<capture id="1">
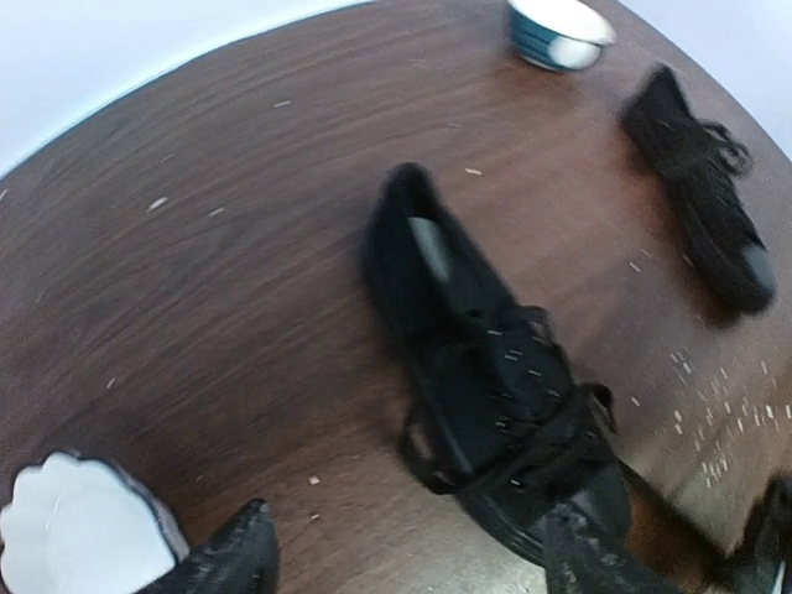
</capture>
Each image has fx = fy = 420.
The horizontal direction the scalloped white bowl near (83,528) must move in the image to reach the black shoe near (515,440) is right.
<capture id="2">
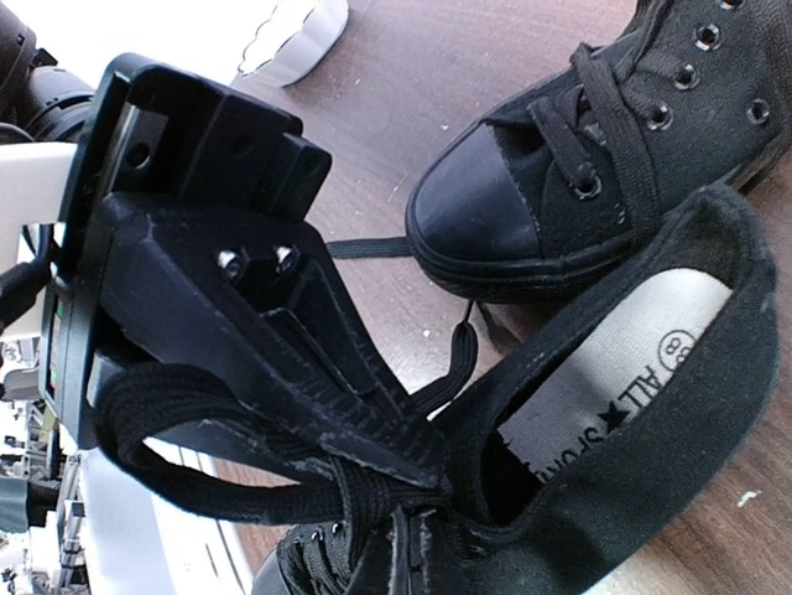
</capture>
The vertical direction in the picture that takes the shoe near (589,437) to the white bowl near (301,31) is up.
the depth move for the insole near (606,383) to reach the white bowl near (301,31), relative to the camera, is farther
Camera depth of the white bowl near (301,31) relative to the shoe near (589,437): farther.
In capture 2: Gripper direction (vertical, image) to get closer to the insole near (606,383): up.
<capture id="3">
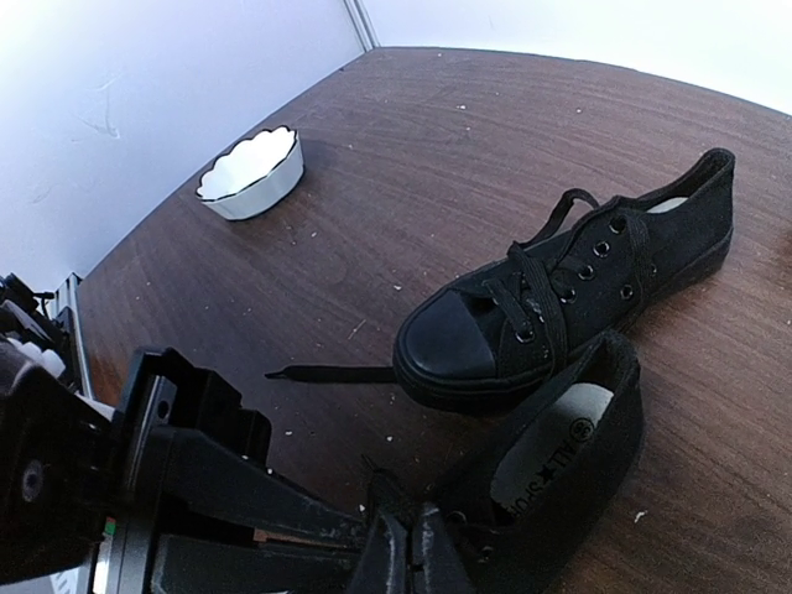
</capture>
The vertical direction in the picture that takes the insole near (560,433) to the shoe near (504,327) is up.
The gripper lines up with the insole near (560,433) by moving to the right.
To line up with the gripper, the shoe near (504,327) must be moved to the left in this image.
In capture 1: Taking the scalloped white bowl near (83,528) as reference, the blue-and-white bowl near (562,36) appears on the right side in the photo.
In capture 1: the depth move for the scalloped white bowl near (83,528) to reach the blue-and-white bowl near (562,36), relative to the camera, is farther
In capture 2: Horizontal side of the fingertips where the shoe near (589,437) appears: right
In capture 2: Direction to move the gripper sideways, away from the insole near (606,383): left.
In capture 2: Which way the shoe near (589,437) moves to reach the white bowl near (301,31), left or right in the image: left.
